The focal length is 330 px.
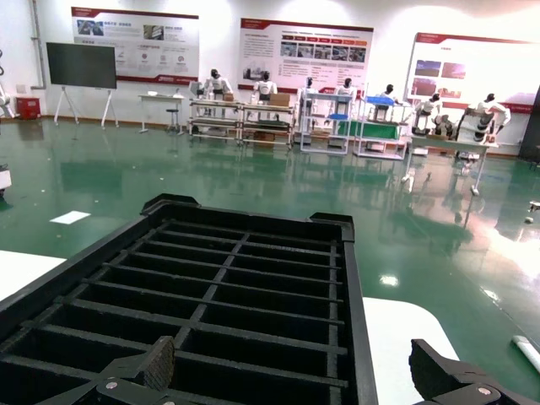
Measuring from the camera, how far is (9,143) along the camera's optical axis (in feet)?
15.904

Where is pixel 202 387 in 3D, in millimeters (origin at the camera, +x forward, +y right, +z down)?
(280, -59, 156)

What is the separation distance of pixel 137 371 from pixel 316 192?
12.047 ft

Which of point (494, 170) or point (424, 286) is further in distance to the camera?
point (494, 170)

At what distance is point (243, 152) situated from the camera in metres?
5.427

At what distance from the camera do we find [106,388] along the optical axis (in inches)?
3.87

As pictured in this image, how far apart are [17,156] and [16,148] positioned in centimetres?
54.9

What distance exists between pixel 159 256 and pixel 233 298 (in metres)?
0.128

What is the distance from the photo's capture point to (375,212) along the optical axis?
3.349 metres

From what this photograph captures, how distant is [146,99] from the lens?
645.2 centimetres

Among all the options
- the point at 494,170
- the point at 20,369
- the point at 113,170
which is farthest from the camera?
the point at 494,170

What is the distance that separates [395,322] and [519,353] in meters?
1.568

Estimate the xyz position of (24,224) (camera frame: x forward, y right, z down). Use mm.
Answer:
(2464, -1867, 146)

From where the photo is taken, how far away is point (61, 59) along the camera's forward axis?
6.276m

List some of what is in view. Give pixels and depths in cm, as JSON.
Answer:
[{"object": "slatted black container", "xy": [359, 321], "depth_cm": 31.8}]

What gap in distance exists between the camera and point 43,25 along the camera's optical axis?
633.9cm

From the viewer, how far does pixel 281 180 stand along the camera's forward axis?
405.6cm

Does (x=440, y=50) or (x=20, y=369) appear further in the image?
(x=440, y=50)
